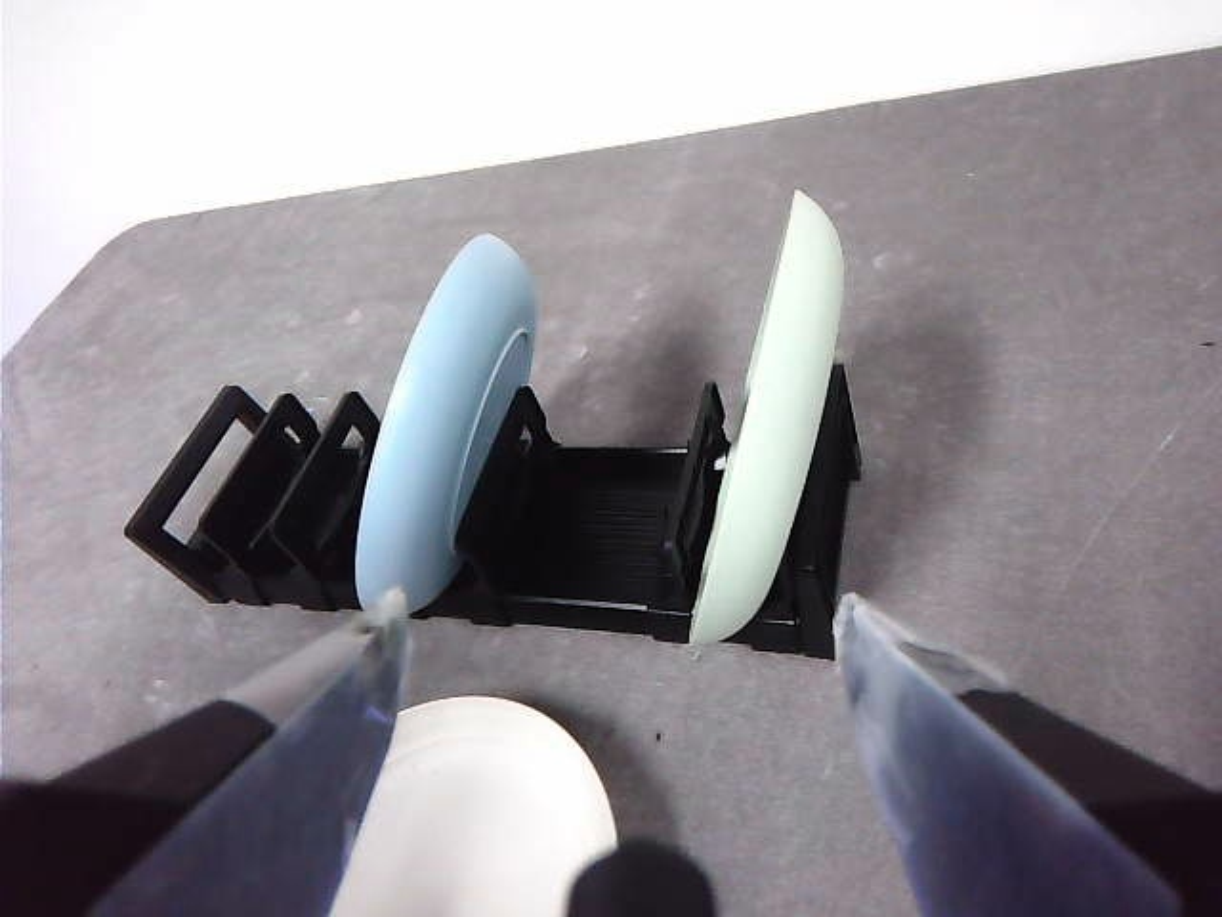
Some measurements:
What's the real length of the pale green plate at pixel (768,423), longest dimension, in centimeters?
17.1 cm

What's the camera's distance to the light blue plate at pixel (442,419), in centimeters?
35.5 cm

